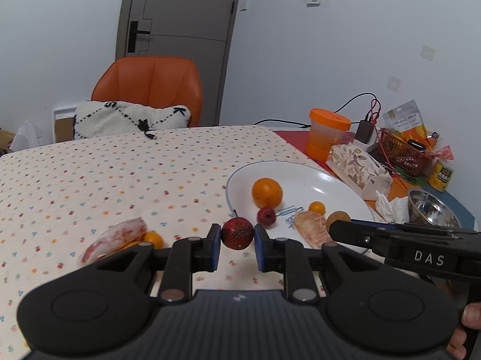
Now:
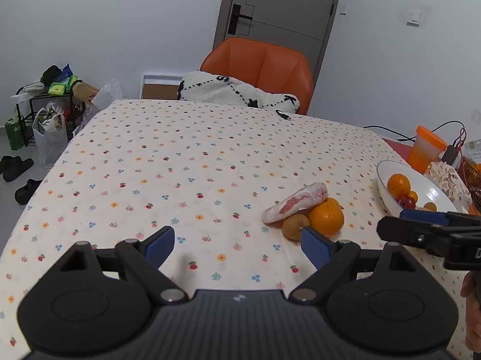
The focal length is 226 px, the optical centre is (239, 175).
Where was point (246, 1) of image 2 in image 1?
[143, 15]
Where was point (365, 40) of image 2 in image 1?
[267, 31]
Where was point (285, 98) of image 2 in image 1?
[175, 110]
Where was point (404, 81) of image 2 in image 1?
[309, 65]
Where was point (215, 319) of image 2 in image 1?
on the gripper
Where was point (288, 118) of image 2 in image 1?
[154, 137]
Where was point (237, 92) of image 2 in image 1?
[126, 116]
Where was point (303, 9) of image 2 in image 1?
[202, 12]
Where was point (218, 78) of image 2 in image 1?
[106, 105]
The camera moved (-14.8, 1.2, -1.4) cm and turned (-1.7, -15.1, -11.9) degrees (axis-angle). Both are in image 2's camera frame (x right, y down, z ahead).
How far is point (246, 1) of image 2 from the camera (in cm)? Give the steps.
In image 1: (143, 15)
Lens distortion: too large to triangulate
Depth by eye ≈ 124.8 cm
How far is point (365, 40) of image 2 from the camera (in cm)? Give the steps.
In image 1: (267, 31)
Lens distortion: too large to triangulate
Depth by eye ≈ 109.9 cm
